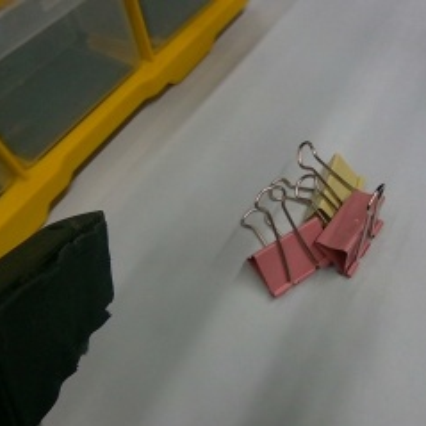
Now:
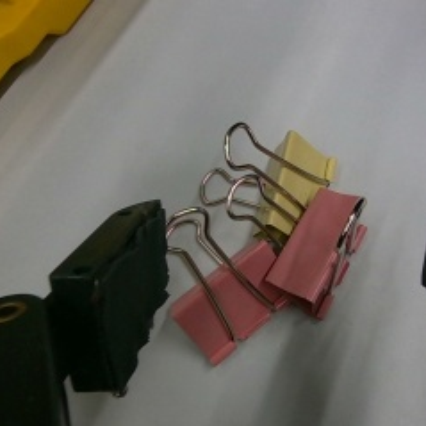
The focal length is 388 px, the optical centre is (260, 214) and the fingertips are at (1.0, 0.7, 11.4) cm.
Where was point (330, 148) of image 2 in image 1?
[360, 170]
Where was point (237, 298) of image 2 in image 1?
[296, 254]
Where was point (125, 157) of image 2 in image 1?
[217, 165]
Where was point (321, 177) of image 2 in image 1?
[354, 187]
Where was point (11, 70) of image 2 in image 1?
[139, 104]
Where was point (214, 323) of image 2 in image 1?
[280, 267]
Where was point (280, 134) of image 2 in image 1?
[329, 155]
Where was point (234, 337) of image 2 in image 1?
[290, 280]
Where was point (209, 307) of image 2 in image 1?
[278, 256]
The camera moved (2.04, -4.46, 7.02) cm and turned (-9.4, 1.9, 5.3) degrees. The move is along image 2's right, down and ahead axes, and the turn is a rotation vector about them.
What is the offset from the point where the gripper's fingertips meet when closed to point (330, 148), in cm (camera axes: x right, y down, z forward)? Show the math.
In image 1: (360, 170)
Lens distortion: small
Without the rotation = (360, 170) rotated by (9.4, -1.9, -5.3) degrees = (342, 96)
Shift in y = 96 − 148 = -52 px
Pixels from centre = 96 − 214 = -118 px
Depth = (focal length × move down − pixels from centre × move ahead) ÷ shift = (388 × (-4.46) − (-118) × 7.02) ÷ (-52) = (-1730.48 − (-828.36)) ÷ (-52) = -902.12 ÷ (-52) = 17.3 cm
Right of the camera = (x − centre x) × depth ÷ focal length = (330 − 260) × 17.3 ÷ 388 = 3.1 cm
Down from the camera = (y − centre y) × depth ÷ focal length = (148 − 214) × 17.3 ÷ 388 = -2.9 cm
Offset = (right, down, depth) − fingertips = (3.1, -2.9, 17.3) − (1.0, 0.7, 11.4) = (2.1, -3.6, 5.9) cm
Between the fingers? no
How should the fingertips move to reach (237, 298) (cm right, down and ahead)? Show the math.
In image 1: (296, 254)
Lens distortion: small
Without the rotation = (296, 254) rotated by (9.4, -1.9, -5.3) degrees = (284, 187)
Shift in y = 187 − 298 = -111 px
Pixels from centre = 187 − 214 = -27 px
Depth = (focal length × move down − pixels from centre × move ahead) ÷ shift = (388 × (-4.46) − (-27) × 7.02) ÷ (-111) = (-1730.48 − (-189.54)) ÷ (-111) = -1540.94 ÷ (-111) = 13.9 cm
Right of the camera = (x − centre x) × depth ÷ focal length = (237 − 260) × 13.9 ÷ 388 = -0.8 cm
Down from the camera = (y − centre y) × depth ÷ focal length = (298 − 214) × 13.9 ÷ 388 = 3.0 cm
Offset = (right, down, depth) − fingertips = (-0.8, 3.0, 13.9) − (1.0, 0.7, 11.4) = (-1.8, 2.3, 2.5) cm
Between the fingers? no
